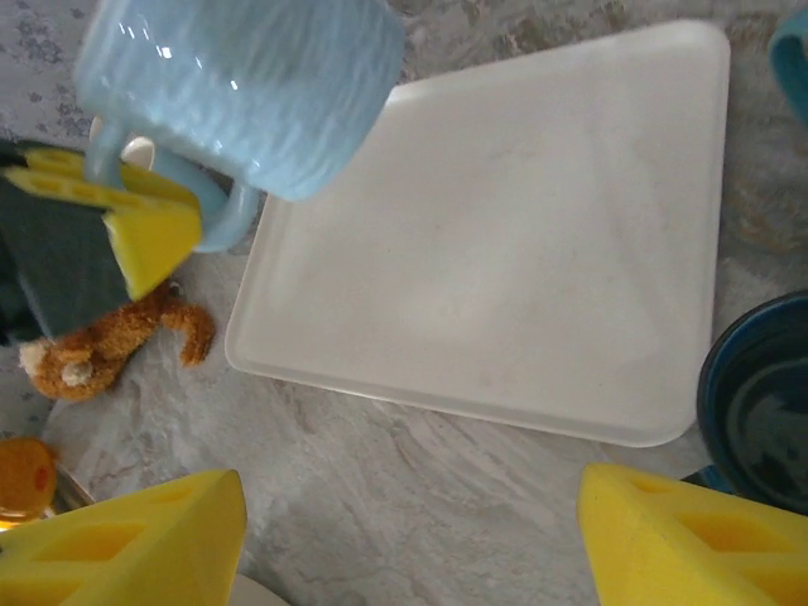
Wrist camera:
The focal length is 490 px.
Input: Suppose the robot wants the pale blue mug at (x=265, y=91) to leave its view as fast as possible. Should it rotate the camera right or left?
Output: Right.
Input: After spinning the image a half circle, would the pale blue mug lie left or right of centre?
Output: Right.
